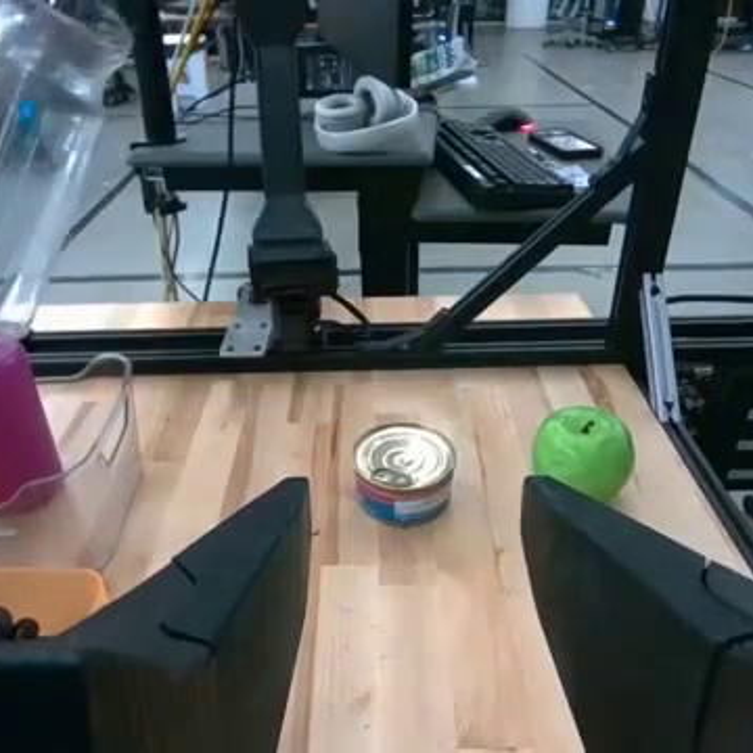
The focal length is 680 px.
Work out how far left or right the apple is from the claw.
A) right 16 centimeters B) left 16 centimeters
A
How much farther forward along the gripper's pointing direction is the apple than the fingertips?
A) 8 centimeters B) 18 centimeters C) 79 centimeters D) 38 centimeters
D
